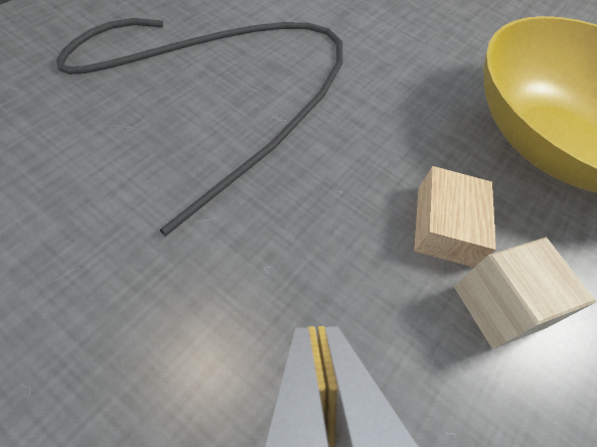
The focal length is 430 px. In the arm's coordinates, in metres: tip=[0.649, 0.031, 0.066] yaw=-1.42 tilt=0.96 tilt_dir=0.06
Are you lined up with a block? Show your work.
Block: at (521, 292)
Spot straight below the gripper: (264, 427)
Gap right in the image ≈ 0.134 m
Gap up in the image ≈ 0.059 m
Image right, in the arm's axes = (cos(yaw), sin(yaw)) = (cos(-1.42), sin(-1.42)) = (0.150, -0.989)
Image up, in the arm's axes = (-sin(yaw), cos(yaw)) = (0.989, 0.150)
Move = gap right × image right + gap up × image up = 0.134 × (0.150, -0.989) + 0.059 × (0.989, 0.150) = (0.078, -0.124) m
Goal = tip + move = (0.649, 0.031) + (0.078, -0.124) = (0.727, -0.093) m
Length of the move = √(0.078² + (-0.124)²) = 0.146 m
Lined up (within 0.02 m)? 0.146 ≥ 0.02, so no
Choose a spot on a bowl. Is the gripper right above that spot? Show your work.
Bowl: at (547, 95)
Spot straight below the gripper: (264, 427)
Gap right in the image ≈ 0.262 m
Gap up in the image ≈ 0.278 m
Image right, in the arm's axes = (cos(yaw), sin(yaw)) = (cos(-1.42), sin(-1.42)) = (0.150, -0.989)
Image up, in the arm's axes = (-sin(yaw), cos(yaw)) = (0.989, 0.150)
Move = gap right × image right + gap up × image up = 0.262 × (0.150, -0.989) + 0.278 × (0.989, 0.150) = (0.314, -0.217) m
Goal = tip + move = (0.649, 0.031) + (0.314, -0.217) = (0.963, -0.186) m
Length of the move = √(0.314² + (-0.217)²) = 0.382 m
Lined up (within 0.02 m)? 0.382 ≥ 0.02, so no
